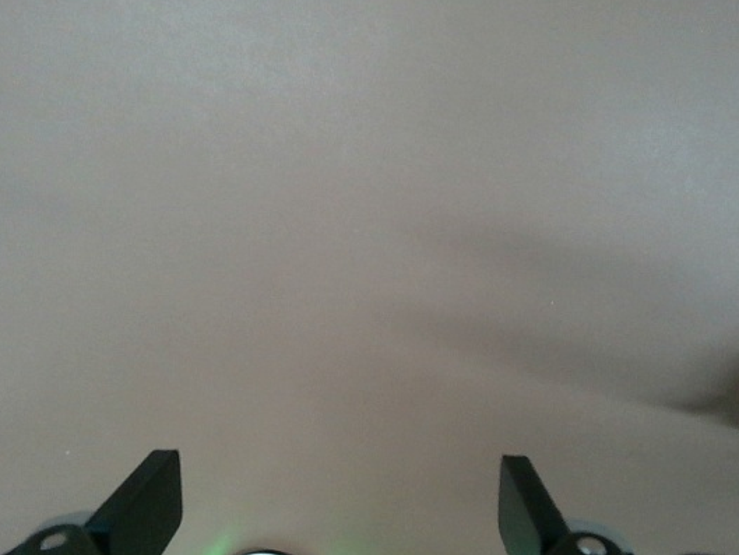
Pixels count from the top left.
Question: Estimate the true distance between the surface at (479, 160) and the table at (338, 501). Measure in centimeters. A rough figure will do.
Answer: 43

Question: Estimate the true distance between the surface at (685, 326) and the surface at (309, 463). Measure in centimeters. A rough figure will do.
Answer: 45

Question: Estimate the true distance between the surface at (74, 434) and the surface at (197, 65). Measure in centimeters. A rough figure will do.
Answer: 46

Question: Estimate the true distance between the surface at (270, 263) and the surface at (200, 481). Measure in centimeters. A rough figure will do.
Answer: 29

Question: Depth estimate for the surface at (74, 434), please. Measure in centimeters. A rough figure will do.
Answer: 65

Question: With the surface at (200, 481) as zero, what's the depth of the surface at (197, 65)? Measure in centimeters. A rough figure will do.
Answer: -12

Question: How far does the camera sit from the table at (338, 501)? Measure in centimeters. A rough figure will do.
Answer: 66

